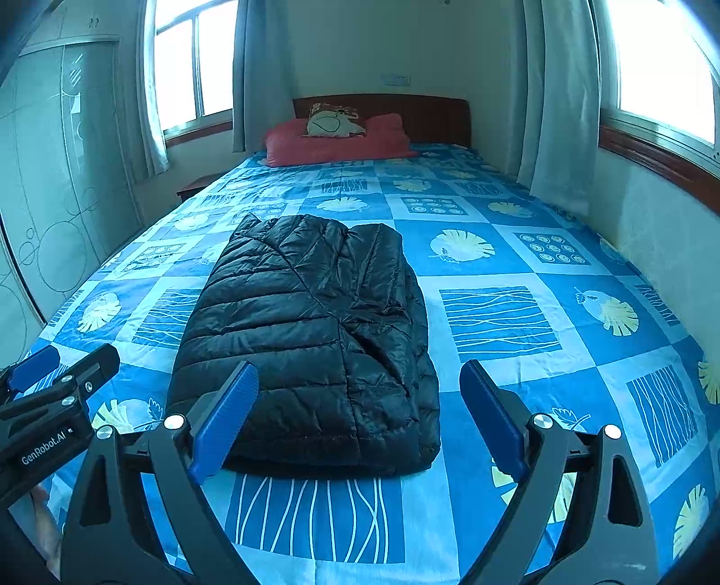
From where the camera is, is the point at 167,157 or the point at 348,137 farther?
the point at 167,157

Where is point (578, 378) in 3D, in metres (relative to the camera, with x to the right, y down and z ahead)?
(0.284, 0.113, 0.265)

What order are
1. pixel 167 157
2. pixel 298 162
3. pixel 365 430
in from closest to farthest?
pixel 365 430, pixel 298 162, pixel 167 157

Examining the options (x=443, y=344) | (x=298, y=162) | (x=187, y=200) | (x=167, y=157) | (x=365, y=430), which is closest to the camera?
(x=365, y=430)

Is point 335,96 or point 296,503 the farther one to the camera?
point 335,96

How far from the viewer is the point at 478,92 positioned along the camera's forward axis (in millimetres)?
1273

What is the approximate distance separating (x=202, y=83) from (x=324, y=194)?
187.2 centimetres

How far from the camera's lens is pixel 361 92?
1.498 metres

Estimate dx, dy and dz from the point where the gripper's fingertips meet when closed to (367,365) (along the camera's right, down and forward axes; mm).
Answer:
(4, 16, 63)

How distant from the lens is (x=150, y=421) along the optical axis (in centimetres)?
22.7

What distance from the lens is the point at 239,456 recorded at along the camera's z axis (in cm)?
19.1

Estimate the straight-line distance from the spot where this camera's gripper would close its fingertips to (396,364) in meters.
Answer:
0.076

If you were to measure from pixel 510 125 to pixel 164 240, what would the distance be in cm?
125.7

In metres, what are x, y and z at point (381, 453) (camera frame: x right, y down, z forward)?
(0.014, 0.110, 0.166)

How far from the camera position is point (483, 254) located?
1.704ft

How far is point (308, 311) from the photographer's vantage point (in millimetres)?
238

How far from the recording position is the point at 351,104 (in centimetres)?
150.5

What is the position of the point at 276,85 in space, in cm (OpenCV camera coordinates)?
(-54.7, -134.1, 138.2)

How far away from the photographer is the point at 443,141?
5.248ft

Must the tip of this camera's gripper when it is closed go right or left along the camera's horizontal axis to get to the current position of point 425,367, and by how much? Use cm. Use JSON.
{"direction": "right", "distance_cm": 5.9}

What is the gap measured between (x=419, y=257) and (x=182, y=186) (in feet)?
7.294

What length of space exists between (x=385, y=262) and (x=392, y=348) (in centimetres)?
11.5

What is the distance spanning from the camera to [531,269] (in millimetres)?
475

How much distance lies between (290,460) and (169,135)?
259.3 cm

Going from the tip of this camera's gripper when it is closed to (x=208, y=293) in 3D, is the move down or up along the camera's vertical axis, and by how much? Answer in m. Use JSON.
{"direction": "up", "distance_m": 0.035}

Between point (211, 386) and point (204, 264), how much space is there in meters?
0.411

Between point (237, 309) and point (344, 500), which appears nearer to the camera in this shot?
point (344, 500)
